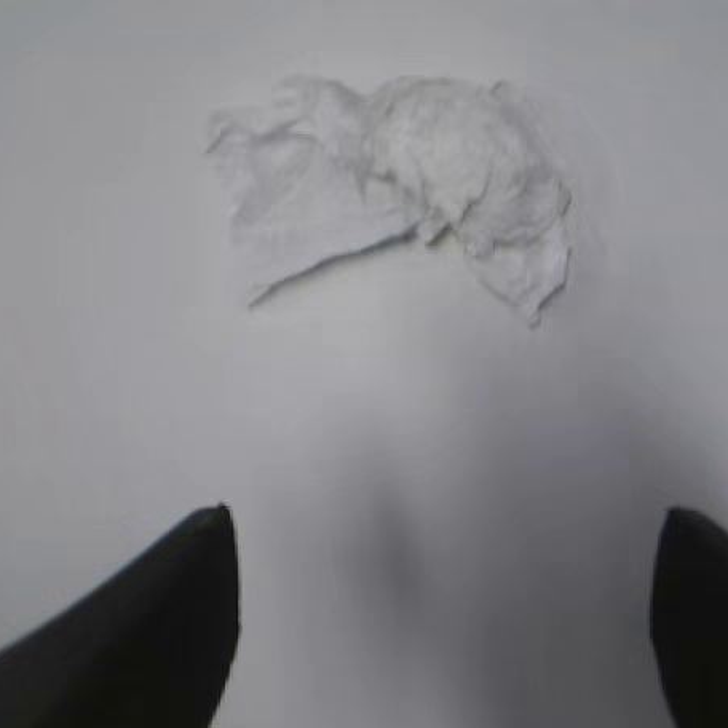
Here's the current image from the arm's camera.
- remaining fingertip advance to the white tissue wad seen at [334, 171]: 13.9 cm
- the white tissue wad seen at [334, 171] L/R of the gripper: Left
